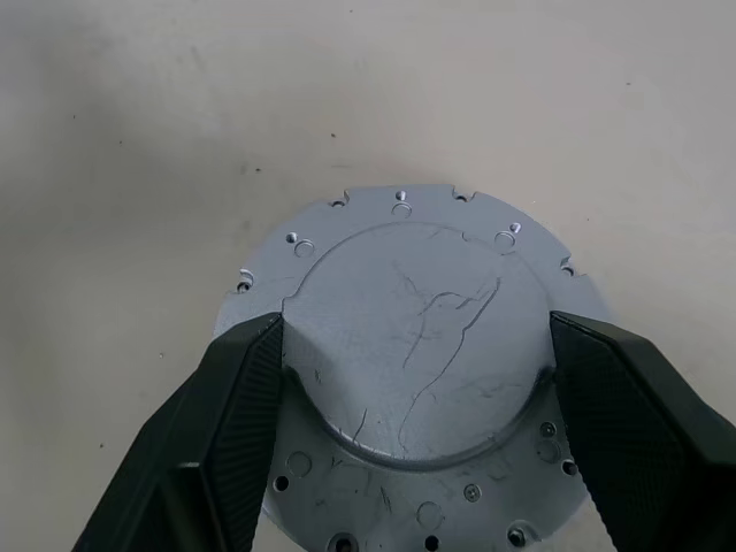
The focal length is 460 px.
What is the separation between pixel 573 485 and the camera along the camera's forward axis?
83 millimetres

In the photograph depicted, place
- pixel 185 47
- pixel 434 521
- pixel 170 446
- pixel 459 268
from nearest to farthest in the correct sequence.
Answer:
pixel 170 446
pixel 434 521
pixel 459 268
pixel 185 47

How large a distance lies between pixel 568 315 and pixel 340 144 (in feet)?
0.354

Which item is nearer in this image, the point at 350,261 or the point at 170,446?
the point at 170,446

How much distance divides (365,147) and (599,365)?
11.9 cm

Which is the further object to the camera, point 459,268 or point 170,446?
point 459,268

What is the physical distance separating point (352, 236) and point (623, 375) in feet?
0.198

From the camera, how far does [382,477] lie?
0.272 feet

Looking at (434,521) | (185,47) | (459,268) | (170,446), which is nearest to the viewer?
(170,446)

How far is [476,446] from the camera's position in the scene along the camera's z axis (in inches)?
3.29

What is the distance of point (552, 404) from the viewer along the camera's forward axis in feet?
0.292

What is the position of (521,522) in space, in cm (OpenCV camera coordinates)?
(2.8, 4.4, 8.0)

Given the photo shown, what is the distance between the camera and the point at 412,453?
82mm

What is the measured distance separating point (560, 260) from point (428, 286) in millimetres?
32

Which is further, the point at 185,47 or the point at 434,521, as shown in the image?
the point at 185,47

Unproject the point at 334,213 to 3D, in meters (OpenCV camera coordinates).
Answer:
(-0.007, -0.015, 0.109)

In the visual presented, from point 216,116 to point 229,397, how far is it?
14.1cm

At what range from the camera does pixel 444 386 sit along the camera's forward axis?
0.088m

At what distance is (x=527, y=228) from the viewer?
4.21 inches

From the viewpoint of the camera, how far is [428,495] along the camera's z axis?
0.267 ft

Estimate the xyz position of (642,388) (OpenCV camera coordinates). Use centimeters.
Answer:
(4.1, 1.6, 6.5)

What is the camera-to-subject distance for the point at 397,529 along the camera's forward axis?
0.079 m

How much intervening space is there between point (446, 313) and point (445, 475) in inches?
1.23
